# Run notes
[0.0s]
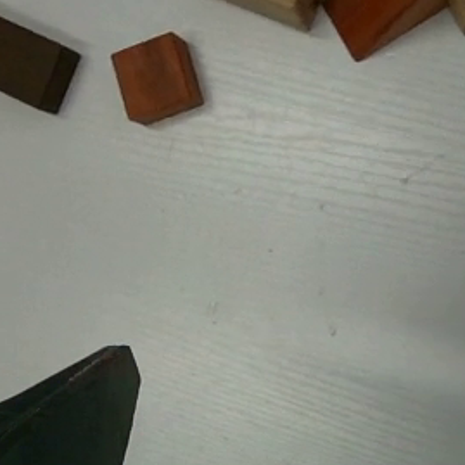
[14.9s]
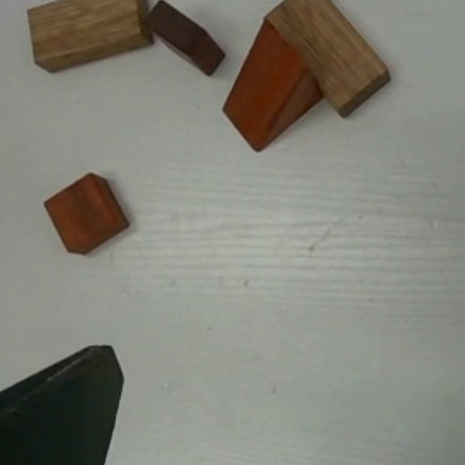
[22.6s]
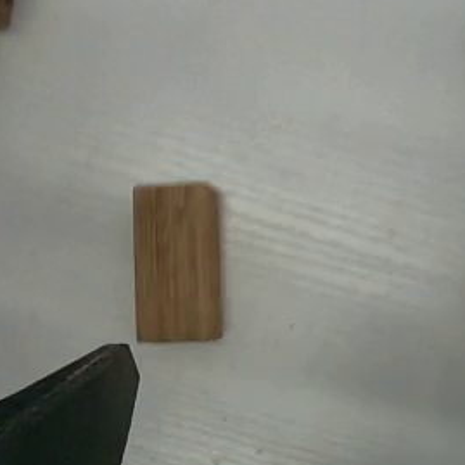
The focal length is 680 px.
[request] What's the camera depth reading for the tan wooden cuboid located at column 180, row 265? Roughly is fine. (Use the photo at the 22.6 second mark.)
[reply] around 25 centimeters
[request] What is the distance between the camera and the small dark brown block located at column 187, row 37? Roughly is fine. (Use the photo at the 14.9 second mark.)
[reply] around 31 centimeters
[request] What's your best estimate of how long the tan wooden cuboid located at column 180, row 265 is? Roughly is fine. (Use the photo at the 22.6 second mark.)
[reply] around 6 centimeters
